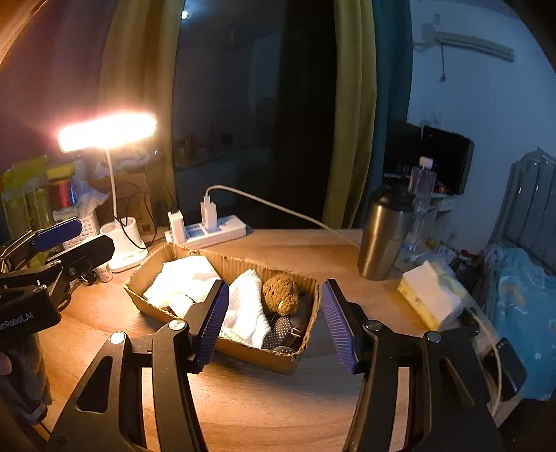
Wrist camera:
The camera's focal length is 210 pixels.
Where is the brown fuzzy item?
In the cardboard box

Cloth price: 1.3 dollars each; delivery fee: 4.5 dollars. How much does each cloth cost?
1.3 dollars

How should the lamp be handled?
Hold it by its base and keep clear of the lit head and the cord.

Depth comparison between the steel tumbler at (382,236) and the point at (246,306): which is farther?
The steel tumbler.

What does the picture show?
A robot gripper faces a wooden table with a lit lamp, a metal tumbler and an open cardboard box holding white cloths and a brown fuzzy item, in front of a dark window.

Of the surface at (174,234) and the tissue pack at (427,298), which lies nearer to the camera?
The tissue pack at (427,298).

